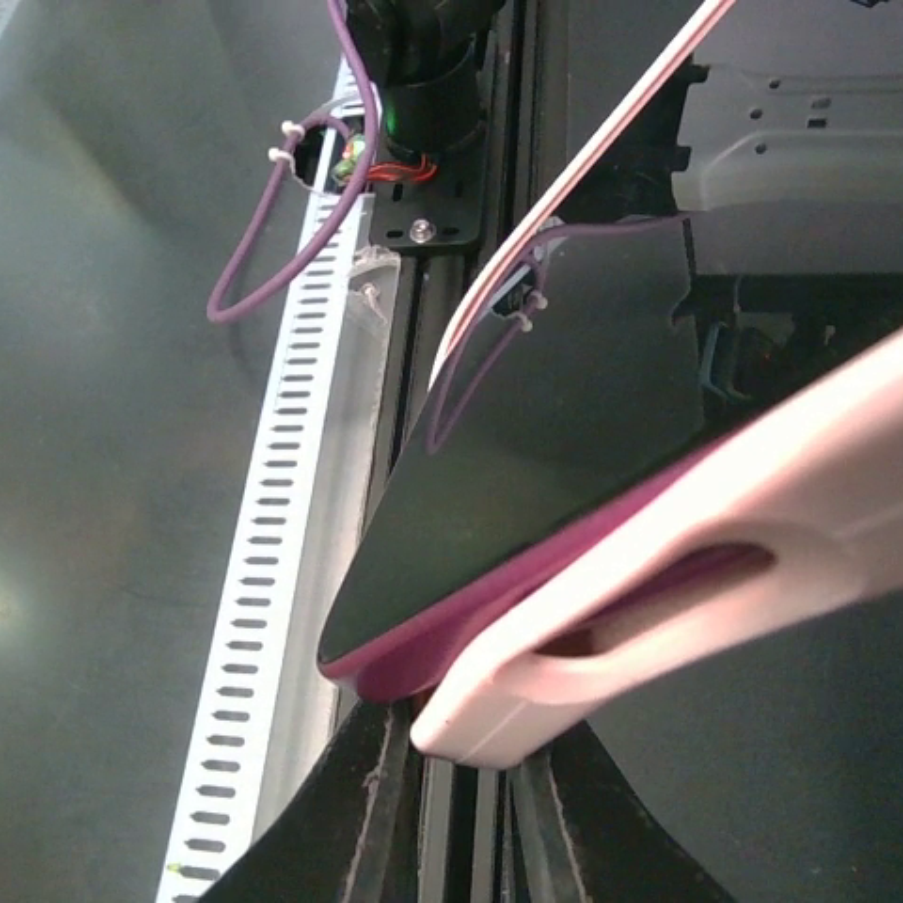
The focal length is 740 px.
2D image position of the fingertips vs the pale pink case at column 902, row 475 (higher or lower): lower
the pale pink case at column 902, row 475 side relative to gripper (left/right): right
